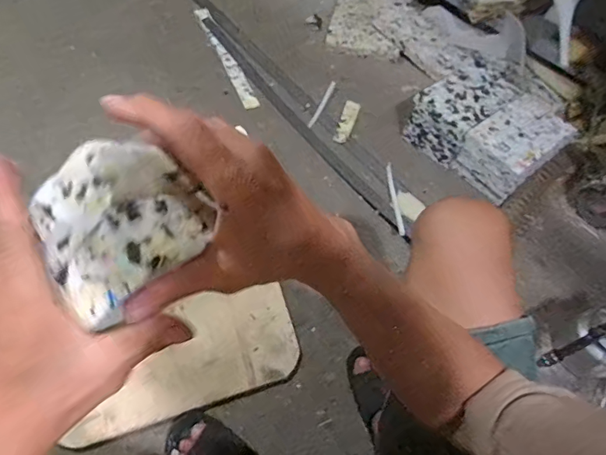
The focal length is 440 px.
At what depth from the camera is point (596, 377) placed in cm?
78.7

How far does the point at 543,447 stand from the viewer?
0.288 meters

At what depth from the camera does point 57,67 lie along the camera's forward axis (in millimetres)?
1279

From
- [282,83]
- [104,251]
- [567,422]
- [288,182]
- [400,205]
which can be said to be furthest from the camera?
[282,83]

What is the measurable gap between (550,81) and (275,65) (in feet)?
2.432

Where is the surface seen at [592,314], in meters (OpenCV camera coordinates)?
(0.510, 0.153, 0.755)

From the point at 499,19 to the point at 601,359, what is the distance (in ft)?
2.963

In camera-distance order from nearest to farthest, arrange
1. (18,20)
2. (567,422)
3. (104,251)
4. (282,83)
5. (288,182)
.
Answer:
1. (104,251)
2. (288,182)
3. (567,422)
4. (282,83)
5. (18,20)

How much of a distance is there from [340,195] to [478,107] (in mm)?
370

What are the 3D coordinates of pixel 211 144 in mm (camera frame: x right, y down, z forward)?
(-47, -42, 231)

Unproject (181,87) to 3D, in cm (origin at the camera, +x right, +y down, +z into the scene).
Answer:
(-32.8, -38.1, 122.5)

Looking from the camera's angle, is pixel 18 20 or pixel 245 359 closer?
pixel 245 359

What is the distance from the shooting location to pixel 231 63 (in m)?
1.226

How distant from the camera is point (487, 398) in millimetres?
340

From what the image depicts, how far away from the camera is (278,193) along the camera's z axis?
9.92 inches

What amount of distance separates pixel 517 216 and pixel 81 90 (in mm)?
1161

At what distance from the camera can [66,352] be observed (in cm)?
25.2

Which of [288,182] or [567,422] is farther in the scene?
[567,422]

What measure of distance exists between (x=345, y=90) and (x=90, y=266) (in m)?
1.040

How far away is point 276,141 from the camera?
1.103 m

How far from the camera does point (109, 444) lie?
2.416 feet

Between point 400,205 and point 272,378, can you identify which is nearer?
point 272,378

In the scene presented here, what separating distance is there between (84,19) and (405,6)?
96.4 centimetres
